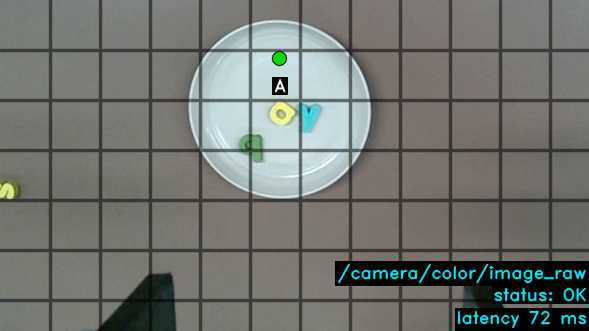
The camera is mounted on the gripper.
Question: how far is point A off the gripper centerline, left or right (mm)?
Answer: left: 70

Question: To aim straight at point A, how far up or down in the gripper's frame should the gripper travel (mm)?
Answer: up: 71

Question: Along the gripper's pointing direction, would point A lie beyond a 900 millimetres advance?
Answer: no

